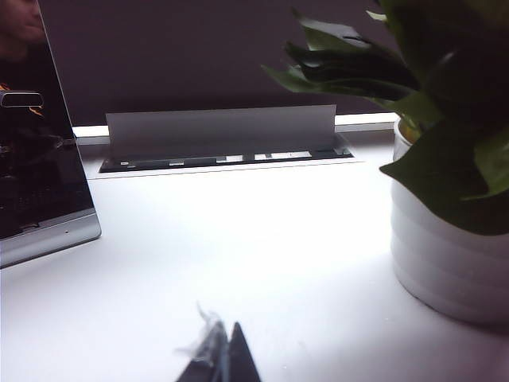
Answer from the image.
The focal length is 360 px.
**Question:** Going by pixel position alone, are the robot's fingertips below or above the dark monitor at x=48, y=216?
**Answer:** The robot's fingertips appear below the dark monitor at x=48, y=216 in the picture.

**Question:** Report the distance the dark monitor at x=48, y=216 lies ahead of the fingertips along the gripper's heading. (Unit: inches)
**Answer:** 8.8 in from the fingertips.

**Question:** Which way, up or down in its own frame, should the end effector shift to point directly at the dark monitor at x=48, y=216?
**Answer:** It's down.

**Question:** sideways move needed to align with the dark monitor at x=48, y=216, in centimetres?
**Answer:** 19.4 cm to the left, more or less.

